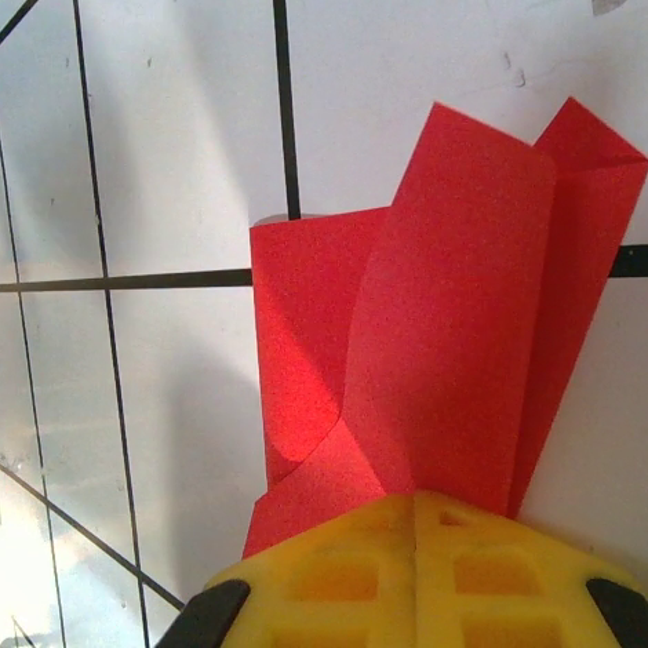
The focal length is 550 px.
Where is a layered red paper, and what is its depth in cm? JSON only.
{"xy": [422, 323], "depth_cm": 8.4}
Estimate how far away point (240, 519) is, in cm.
13.7
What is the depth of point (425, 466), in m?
0.089
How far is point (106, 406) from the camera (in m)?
0.187
